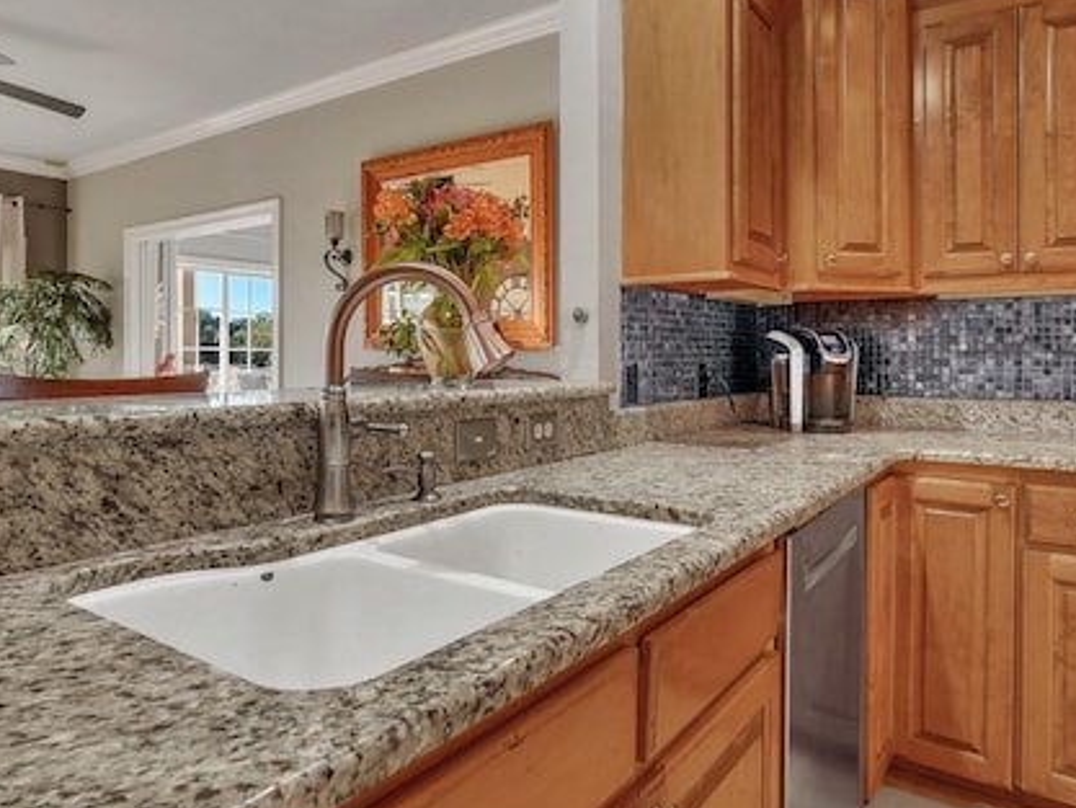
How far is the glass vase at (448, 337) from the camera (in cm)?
167.7
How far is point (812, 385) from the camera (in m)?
2.395
